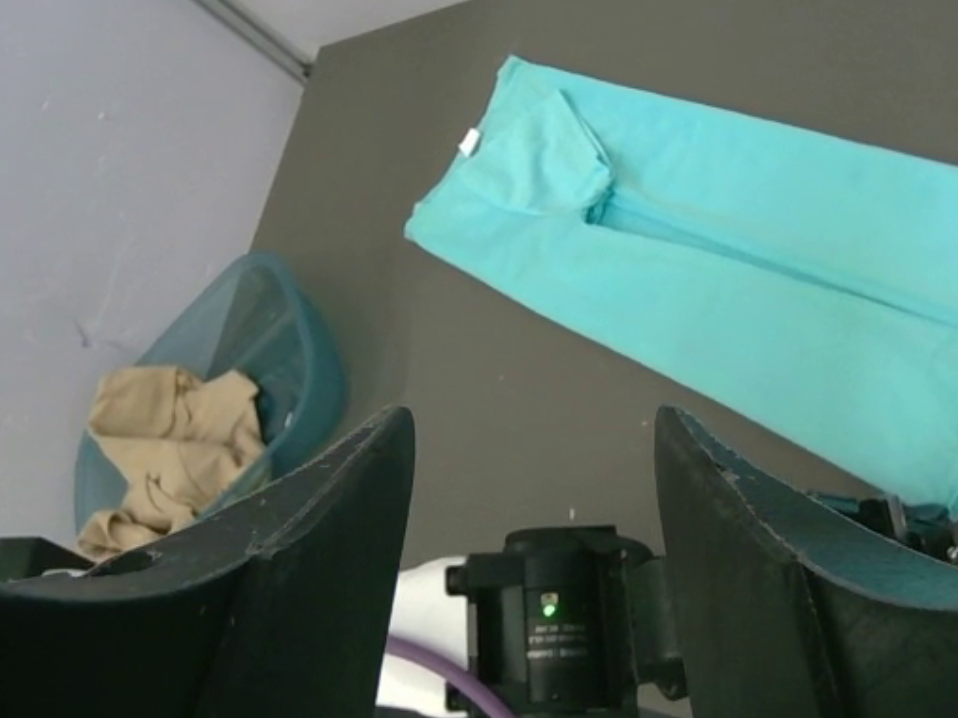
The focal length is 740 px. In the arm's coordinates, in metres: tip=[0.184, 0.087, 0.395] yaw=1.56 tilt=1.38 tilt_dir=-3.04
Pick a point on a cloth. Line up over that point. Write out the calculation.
Cloth: pixel (892, 308)
Where the gripper would land: (865, 597)
Offset right in the picture ≈ 0.053 m
Offset up in the picture ≈ 0.182 m
Picture right, in the arm's axes = (cos(yaw), sin(yaw)) = (cos(1.56), sin(1.56)) = (0.011, 1.000)
Picture up, in the arm's axes = (-sin(yaw), cos(yaw)) = (-1.000, 0.011)
Move = offset right × picture right + offset up × picture up = 0.053 × (0.011, 1.000) + 0.182 × (-1.000, 0.011) = (-0.181, 0.055) m
Goal = tip + move = (0.184, 0.087) + (-0.181, 0.055) = (0.003, 0.142) m
Length of the move = √((-0.181)² + 0.055²) = 0.189 m
Lined up already (within 0.02 m)? 0.189 ≥ 0.02, so no
